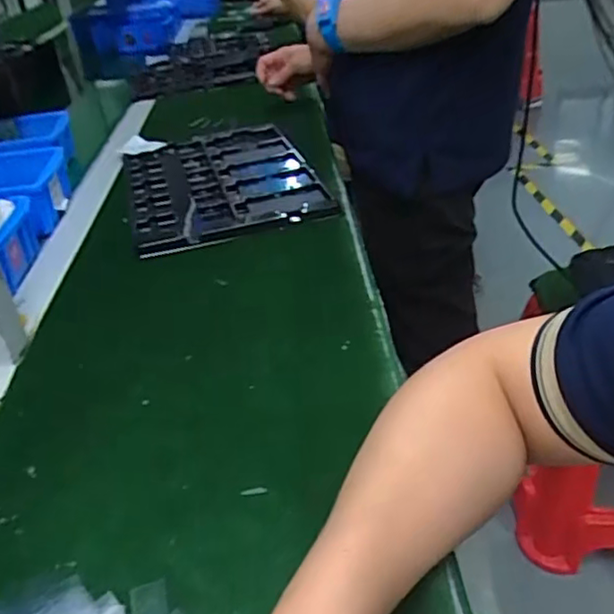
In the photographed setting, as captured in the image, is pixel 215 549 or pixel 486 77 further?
pixel 486 77

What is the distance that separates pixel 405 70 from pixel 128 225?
13.51 inches

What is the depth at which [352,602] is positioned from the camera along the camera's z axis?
243 mm

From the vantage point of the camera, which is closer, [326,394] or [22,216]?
[326,394]

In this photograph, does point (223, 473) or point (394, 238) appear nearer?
point (223, 473)

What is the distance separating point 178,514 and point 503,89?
621mm

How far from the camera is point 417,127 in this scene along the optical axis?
72.6cm

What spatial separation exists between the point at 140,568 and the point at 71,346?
0.237 meters

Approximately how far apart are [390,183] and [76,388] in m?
0.478

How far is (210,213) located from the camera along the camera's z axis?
2.284 feet

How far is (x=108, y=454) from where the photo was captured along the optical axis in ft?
1.339

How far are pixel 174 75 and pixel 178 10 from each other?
294 mm

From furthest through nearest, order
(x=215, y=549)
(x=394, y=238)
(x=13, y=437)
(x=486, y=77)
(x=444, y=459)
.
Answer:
(x=394, y=238)
(x=486, y=77)
(x=13, y=437)
(x=215, y=549)
(x=444, y=459)

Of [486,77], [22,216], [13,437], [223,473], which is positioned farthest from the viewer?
[486,77]

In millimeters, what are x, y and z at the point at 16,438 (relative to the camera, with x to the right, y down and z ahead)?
(-200, 90, 427)

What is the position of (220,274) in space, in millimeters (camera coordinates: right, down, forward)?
(-84, -32, 600)

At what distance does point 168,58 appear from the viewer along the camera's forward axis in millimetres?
1303

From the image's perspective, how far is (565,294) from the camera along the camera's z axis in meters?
1.054

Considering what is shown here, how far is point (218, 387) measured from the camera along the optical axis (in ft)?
1.470

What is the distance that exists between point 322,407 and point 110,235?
1.141 ft

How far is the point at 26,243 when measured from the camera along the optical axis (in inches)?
24.76

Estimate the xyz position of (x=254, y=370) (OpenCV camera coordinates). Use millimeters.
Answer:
(-39, 47, 467)

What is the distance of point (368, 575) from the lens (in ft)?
0.840
